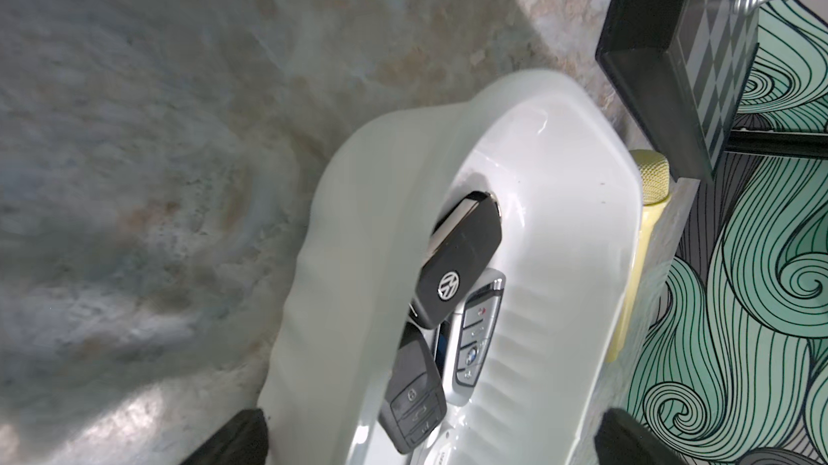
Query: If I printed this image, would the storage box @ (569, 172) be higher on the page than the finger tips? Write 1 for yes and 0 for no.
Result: 1
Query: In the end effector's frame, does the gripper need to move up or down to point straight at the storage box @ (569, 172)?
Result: up
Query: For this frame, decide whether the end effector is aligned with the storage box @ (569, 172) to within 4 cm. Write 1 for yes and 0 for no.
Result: 0
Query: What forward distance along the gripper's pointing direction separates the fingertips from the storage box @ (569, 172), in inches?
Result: 3.7 in
